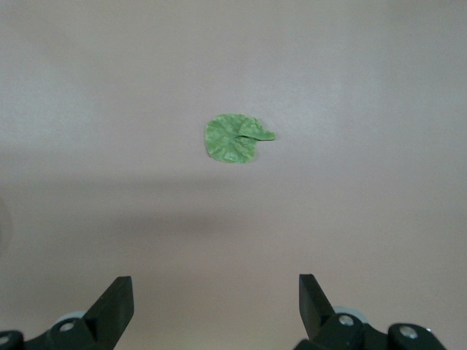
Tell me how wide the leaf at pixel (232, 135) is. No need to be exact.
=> 5 inches.
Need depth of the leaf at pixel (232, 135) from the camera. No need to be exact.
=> 24 inches.
